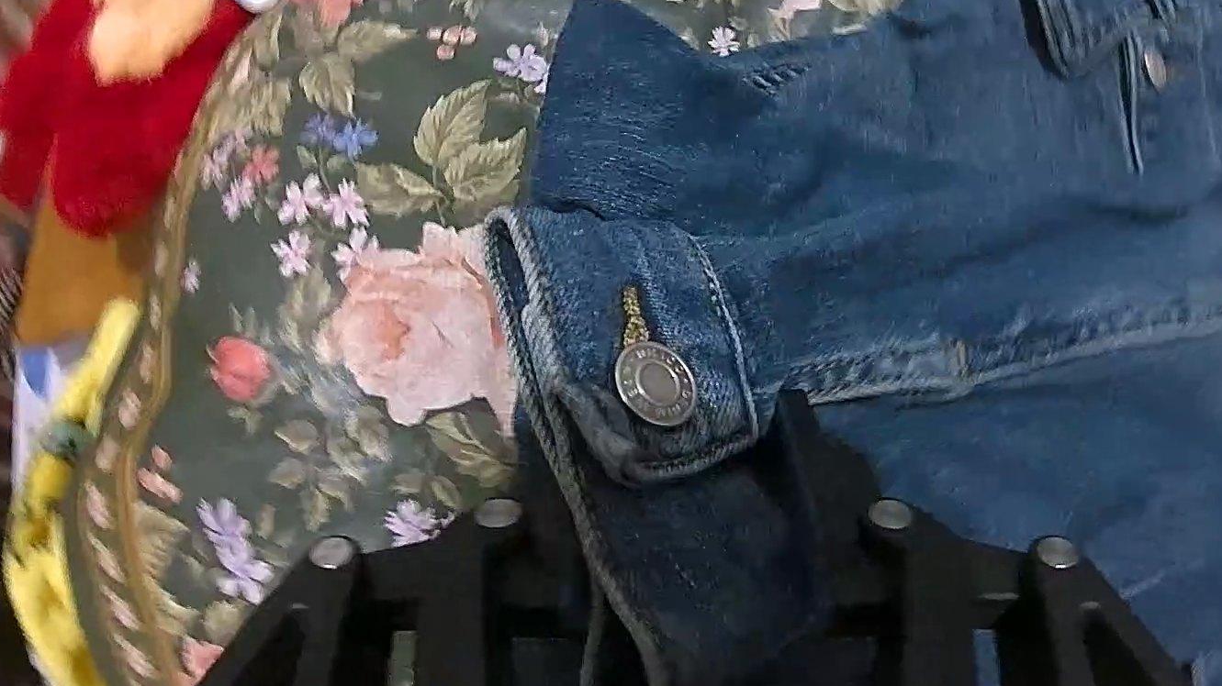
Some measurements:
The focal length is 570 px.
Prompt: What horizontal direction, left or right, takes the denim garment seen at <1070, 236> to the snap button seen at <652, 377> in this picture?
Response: Left

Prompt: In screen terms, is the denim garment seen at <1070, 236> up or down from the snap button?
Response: Up

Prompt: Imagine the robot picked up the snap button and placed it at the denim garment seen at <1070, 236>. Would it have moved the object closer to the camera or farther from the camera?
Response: Farther

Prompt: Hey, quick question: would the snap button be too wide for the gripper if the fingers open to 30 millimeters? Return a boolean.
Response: False

